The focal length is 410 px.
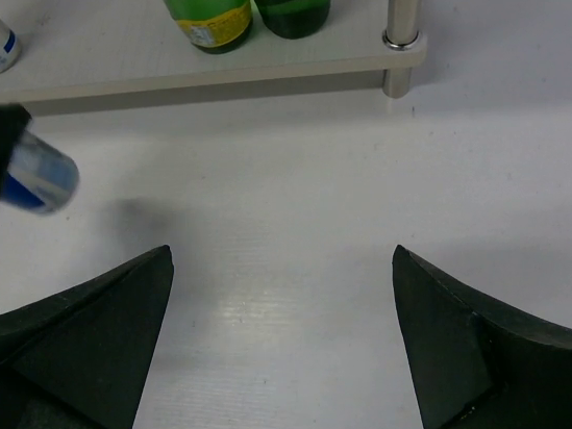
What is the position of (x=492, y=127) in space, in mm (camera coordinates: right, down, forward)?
(182, -77, 354)

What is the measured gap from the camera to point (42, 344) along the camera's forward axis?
0.076m

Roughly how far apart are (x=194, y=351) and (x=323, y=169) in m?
0.188

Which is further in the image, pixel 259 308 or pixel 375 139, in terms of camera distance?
pixel 375 139

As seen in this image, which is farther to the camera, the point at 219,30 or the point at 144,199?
the point at 144,199

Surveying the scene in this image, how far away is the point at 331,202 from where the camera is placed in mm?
353

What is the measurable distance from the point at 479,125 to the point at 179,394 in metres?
0.336

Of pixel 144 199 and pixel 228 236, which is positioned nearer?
pixel 228 236

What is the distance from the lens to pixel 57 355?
0.081 m

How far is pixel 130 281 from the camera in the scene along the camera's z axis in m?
0.115

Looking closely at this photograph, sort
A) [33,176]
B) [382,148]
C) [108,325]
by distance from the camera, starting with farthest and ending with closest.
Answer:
[382,148]
[33,176]
[108,325]

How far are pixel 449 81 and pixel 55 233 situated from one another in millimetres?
400

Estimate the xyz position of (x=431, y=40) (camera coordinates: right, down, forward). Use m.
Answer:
(0.146, -0.174, 0.400)

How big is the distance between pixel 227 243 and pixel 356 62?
186 millimetres

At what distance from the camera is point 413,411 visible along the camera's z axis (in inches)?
11.16

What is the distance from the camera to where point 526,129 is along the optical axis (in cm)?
34.7

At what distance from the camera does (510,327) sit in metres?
0.076

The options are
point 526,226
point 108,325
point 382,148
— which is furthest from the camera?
point 382,148

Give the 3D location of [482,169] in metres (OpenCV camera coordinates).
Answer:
(0.167, -0.038, 0.341)

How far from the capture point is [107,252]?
37.3 cm

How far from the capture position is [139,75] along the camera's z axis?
36.1cm

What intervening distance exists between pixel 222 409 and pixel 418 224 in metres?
0.210

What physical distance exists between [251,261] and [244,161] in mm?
97
